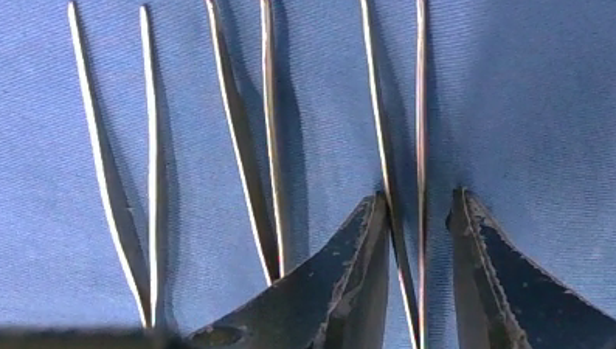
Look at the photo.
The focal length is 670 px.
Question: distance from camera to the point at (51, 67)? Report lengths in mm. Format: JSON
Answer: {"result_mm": 151}

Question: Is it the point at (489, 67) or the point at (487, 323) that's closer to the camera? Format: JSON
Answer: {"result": "point at (487, 323)"}

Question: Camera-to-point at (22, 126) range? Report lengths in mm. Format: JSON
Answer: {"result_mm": 160}

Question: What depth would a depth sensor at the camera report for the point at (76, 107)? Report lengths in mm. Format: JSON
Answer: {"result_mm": 155}

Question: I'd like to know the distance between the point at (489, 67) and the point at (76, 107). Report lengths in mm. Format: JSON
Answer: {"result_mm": 89}

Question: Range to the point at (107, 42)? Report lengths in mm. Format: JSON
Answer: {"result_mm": 146}

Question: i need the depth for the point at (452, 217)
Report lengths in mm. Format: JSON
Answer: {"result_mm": 140}

